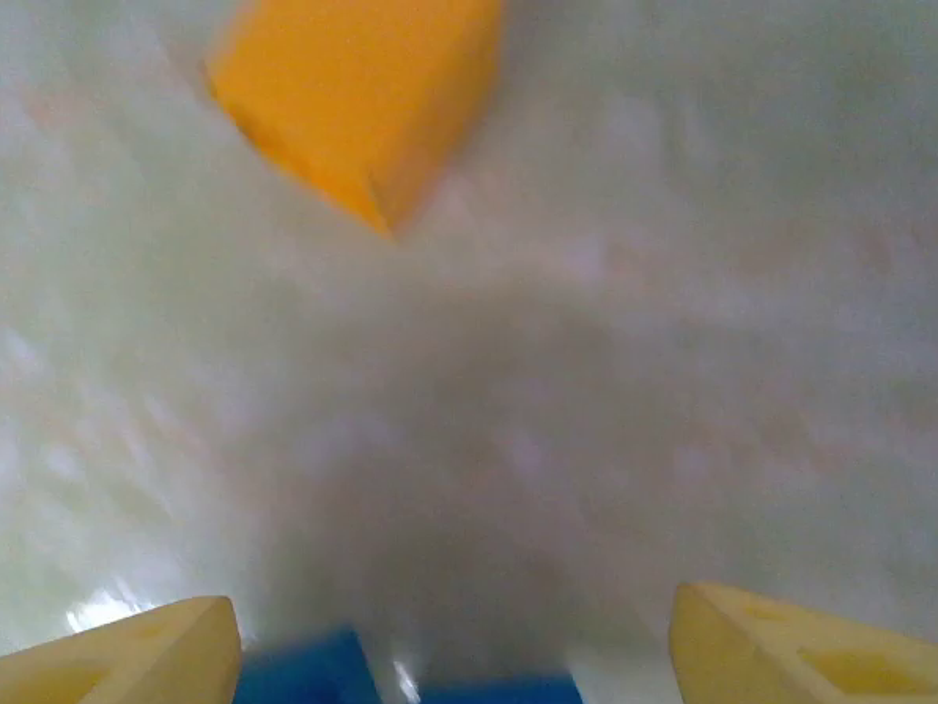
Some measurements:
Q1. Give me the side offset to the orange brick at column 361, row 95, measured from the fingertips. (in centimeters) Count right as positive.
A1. -1.4

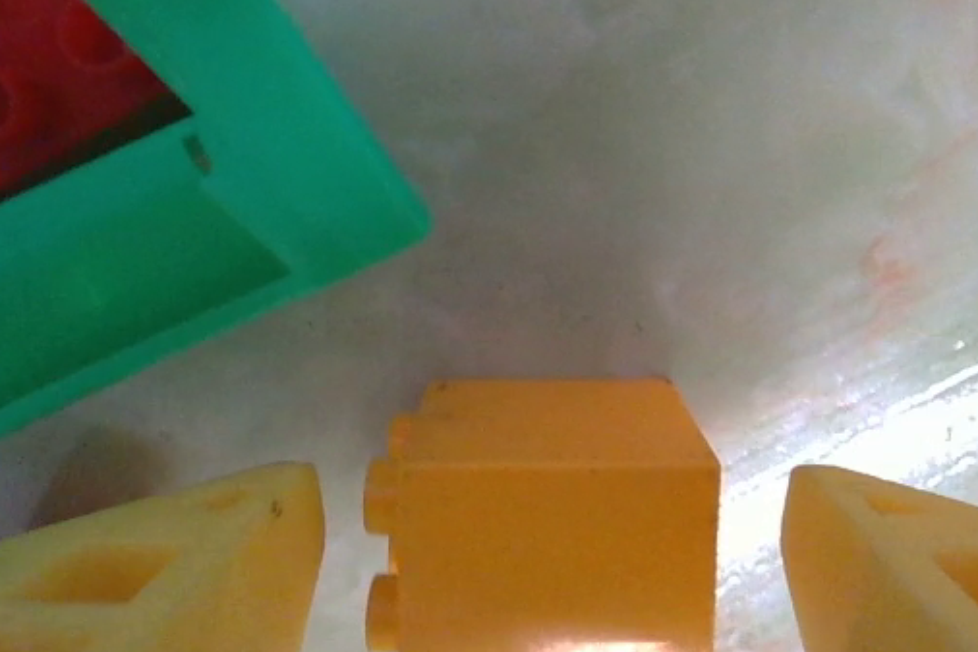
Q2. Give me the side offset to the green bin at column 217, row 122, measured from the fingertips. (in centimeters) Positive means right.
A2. -2.8

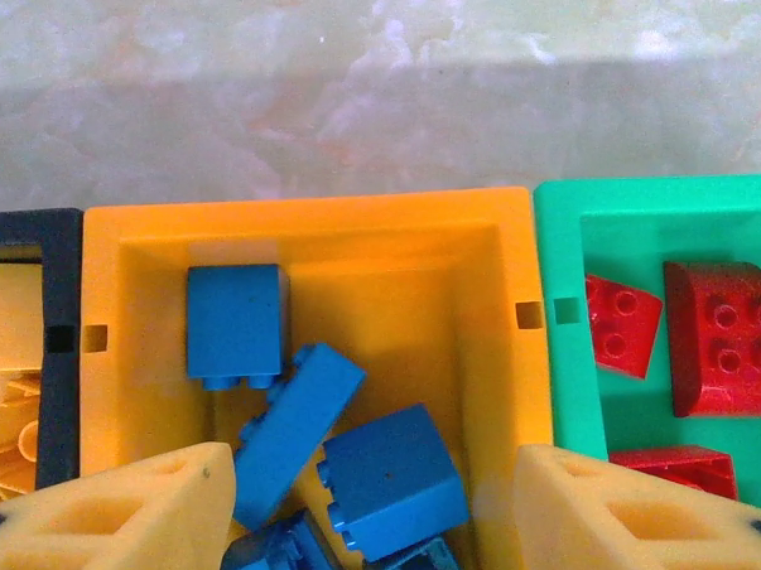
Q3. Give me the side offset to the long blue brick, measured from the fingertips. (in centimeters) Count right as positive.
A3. -2.7

